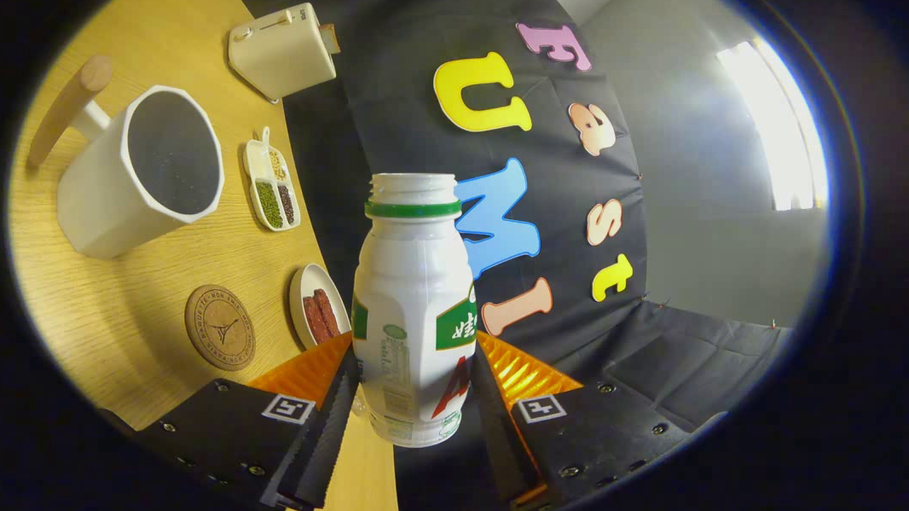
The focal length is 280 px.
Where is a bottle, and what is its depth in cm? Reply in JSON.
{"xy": [413, 299], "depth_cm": 9.9}
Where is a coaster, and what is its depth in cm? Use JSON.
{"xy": [217, 318], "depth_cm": 17.9}
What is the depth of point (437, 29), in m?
0.81
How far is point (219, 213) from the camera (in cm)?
26.1
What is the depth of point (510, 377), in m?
0.09
